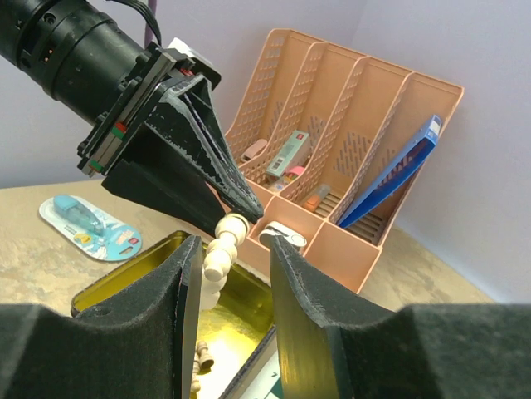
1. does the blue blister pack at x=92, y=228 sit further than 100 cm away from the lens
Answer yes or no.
No
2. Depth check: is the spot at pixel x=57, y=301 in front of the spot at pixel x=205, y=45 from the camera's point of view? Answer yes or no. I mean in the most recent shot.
Yes
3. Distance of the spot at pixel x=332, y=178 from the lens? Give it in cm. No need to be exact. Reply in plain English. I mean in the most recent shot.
About 75 cm.
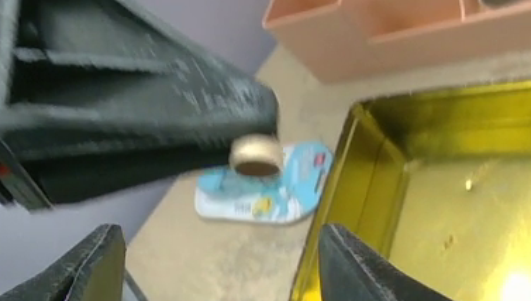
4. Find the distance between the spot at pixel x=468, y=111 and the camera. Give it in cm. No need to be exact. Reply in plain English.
Somewhere near 42 cm.
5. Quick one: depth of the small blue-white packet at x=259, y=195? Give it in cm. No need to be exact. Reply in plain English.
Maybe 56 cm.
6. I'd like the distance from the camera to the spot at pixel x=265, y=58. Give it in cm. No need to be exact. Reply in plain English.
Its depth is about 71 cm.
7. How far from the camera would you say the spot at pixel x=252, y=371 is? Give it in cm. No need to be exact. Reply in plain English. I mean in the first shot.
Its depth is about 37 cm.
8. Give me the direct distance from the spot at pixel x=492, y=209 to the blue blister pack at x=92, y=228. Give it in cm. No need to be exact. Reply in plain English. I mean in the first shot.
I get 63 cm.
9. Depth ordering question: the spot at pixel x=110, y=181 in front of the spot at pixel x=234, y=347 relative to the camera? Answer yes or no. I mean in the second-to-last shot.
Yes
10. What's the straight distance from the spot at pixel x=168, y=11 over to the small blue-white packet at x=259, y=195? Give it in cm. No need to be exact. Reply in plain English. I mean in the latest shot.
About 22 cm, straight-line.
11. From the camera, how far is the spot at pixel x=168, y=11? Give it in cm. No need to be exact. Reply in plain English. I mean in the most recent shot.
It's about 63 cm away.
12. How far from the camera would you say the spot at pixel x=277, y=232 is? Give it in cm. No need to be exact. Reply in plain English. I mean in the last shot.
I'd estimate 52 cm.
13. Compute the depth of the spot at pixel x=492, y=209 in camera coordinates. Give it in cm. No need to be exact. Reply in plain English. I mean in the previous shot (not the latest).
It's 62 cm away.
